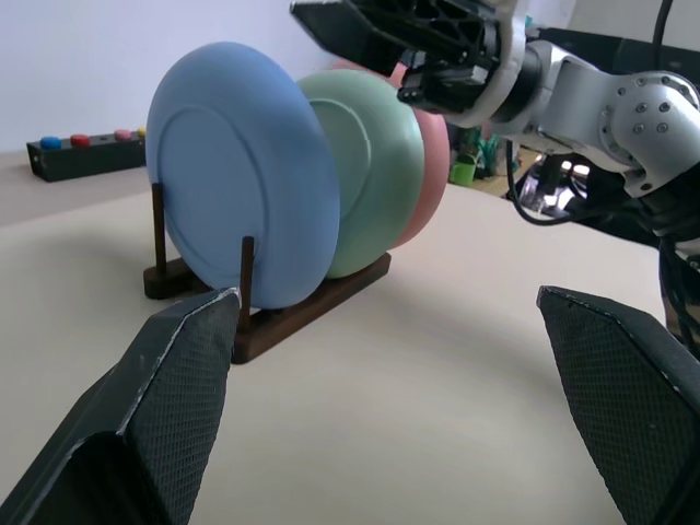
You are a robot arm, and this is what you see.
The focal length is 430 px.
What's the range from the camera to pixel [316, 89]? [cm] From the viewpoint of this photo, pixel [316, 89] is 33.2 cm away.
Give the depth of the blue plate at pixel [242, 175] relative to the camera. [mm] The blue plate at pixel [242, 175] lies at roughly 252 mm from the camera.
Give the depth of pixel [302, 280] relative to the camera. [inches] Pixel [302, 280] appears at a camera distance of 10.5 in.
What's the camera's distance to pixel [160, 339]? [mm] The depth of pixel [160, 339] is 70 mm.
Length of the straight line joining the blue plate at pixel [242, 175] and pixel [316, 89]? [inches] The direct distance between the blue plate at pixel [242, 175] and pixel [316, 89] works out to 4.8 in.
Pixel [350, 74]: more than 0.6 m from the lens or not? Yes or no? No.
